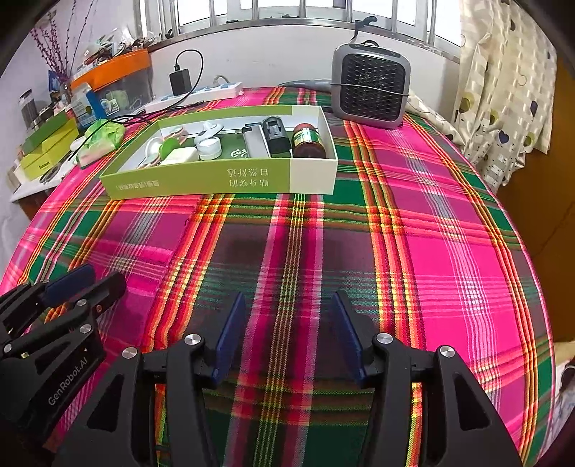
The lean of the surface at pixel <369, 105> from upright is 8°.
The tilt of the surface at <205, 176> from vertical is 2°.
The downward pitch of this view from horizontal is 50°.
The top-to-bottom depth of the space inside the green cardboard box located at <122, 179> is 3 cm.
